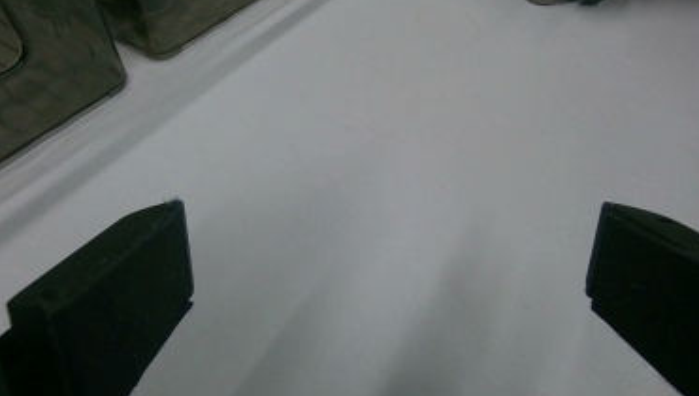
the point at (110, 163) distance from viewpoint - 6.5 in
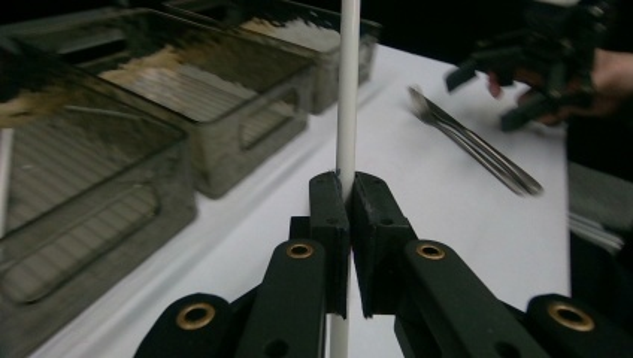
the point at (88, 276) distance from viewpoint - 7.4 in
